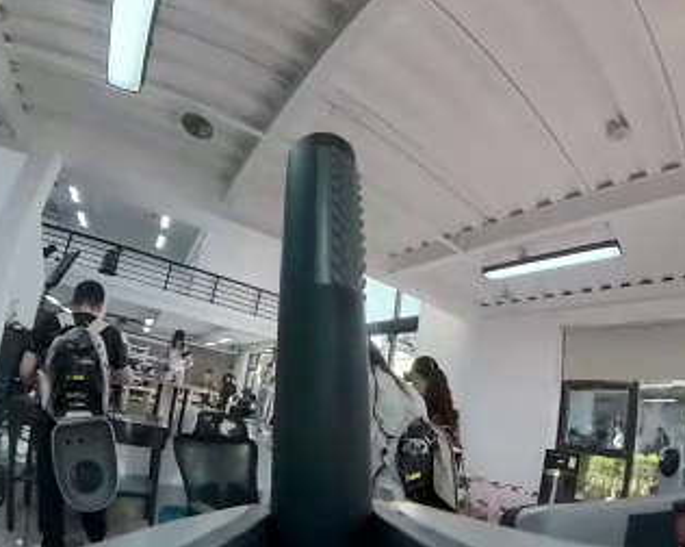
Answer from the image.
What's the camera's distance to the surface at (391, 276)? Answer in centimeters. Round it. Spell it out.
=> Three hundred seventy-three centimetres.
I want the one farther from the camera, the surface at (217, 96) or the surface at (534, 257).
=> The surface at (534, 257).
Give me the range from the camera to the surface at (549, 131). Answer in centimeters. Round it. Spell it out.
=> One hundred eighty centimetres.
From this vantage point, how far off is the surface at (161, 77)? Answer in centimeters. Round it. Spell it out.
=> One hundred seventy-nine centimetres.
